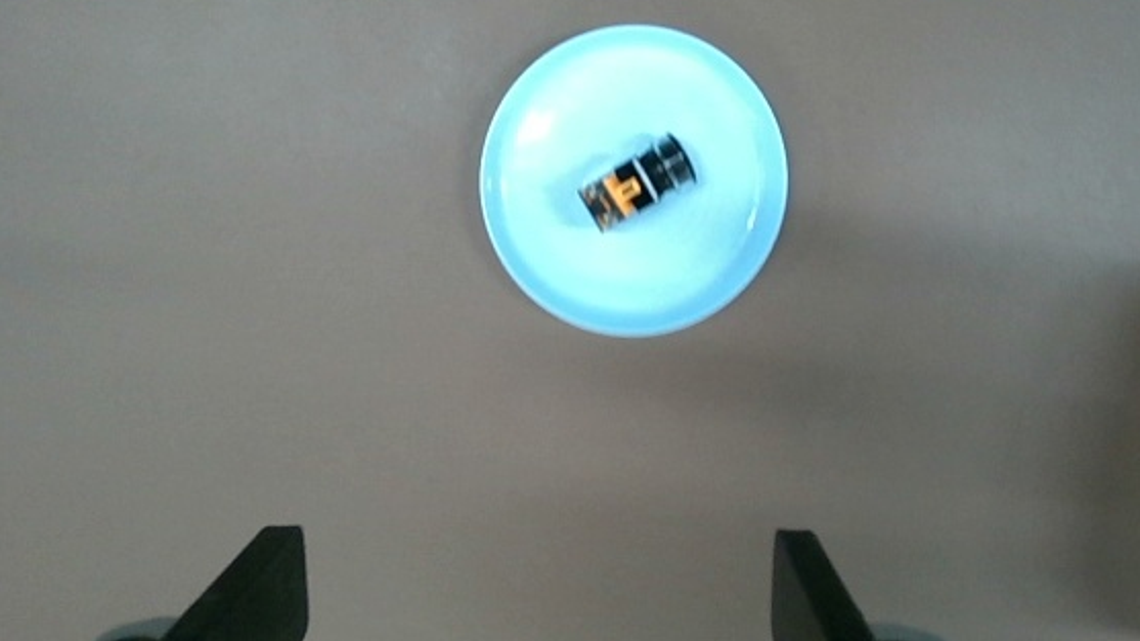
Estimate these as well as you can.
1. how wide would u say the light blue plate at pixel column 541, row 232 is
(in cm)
18.8cm
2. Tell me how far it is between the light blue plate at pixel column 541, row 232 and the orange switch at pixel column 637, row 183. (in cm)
7.3cm
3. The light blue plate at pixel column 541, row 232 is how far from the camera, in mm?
497mm
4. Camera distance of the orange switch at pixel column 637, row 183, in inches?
18.2in
